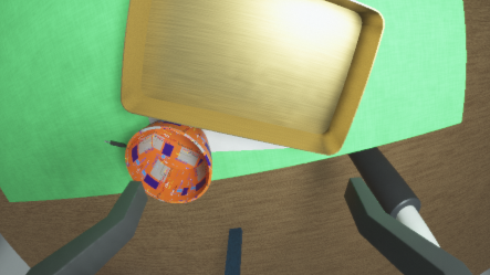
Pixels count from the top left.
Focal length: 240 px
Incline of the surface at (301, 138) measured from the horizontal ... 90°
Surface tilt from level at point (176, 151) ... 0°
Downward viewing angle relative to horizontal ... 63°
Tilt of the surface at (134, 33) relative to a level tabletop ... 90°
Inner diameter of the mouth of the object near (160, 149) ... 13 cm
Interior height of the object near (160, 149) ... 7 cm
